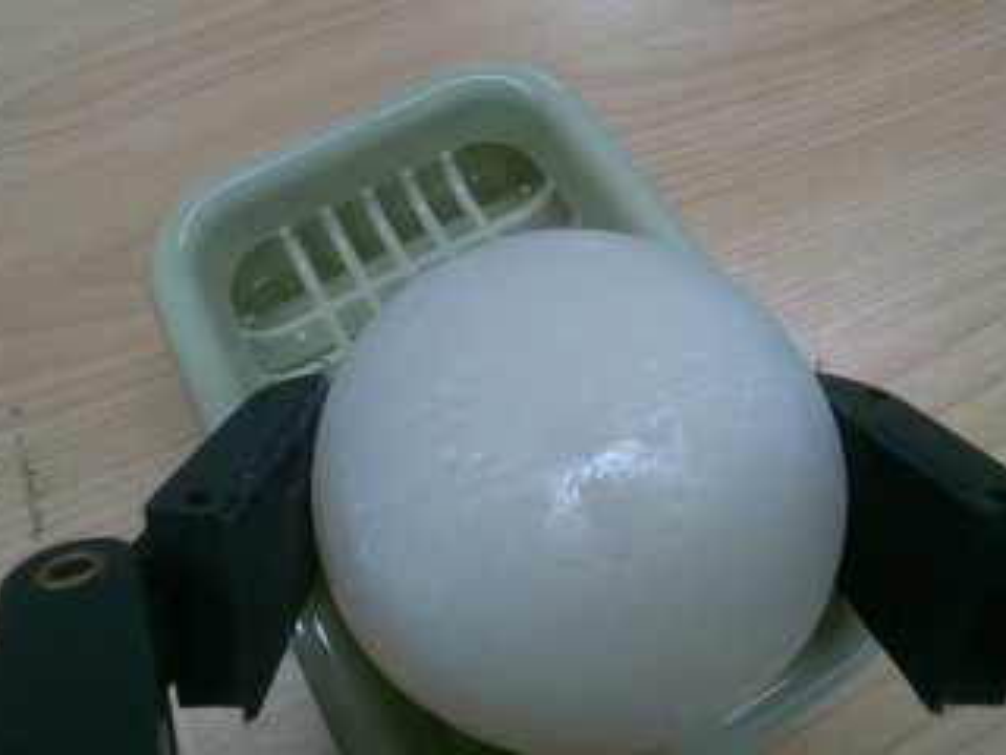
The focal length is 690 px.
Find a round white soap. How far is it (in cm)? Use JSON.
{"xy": [580, 467], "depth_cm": 6.8}
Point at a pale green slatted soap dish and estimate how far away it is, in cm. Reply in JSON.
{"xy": [476, 158], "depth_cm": 13.8}
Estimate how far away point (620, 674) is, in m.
0.064
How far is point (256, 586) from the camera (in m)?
0.071
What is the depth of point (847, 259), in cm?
15.1
